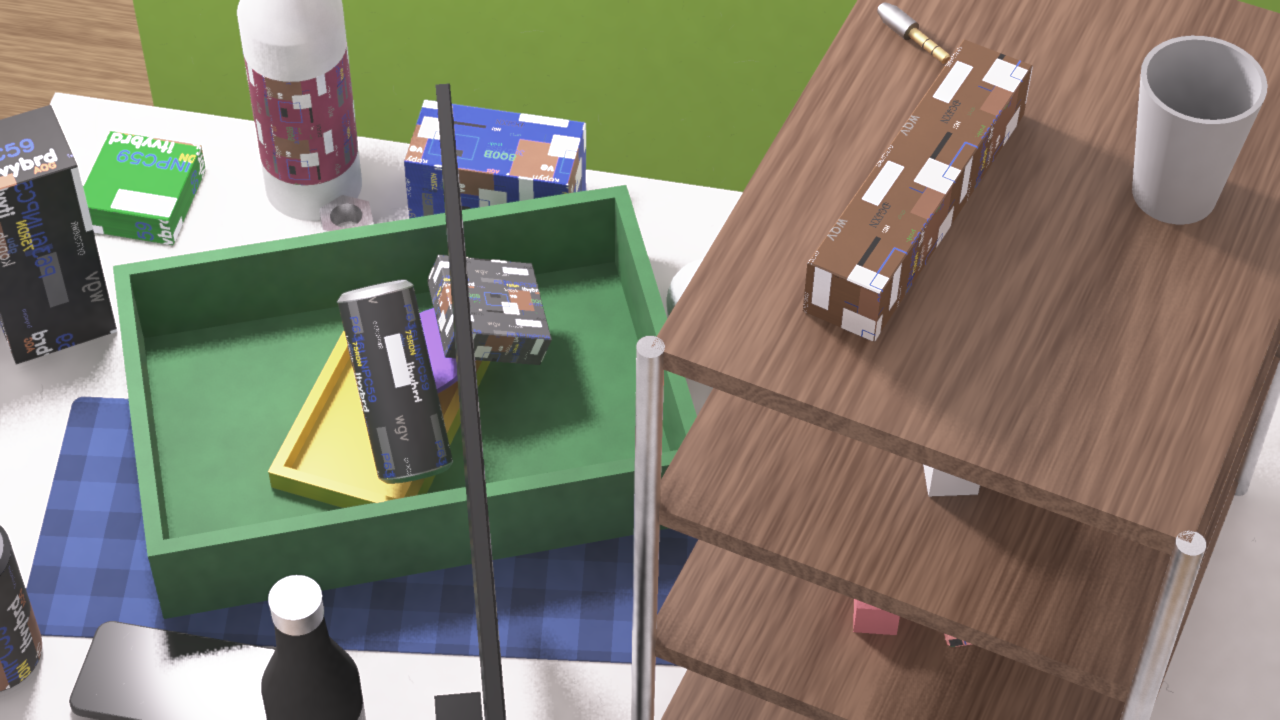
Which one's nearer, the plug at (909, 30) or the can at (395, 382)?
The plug.
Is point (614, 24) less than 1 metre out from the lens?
No.
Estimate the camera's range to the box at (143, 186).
1.90 metres.
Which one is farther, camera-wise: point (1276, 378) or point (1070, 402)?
Point (1276, 378).
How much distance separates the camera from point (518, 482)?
1.67 metres.
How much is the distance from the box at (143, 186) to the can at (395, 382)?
0.34 metres.
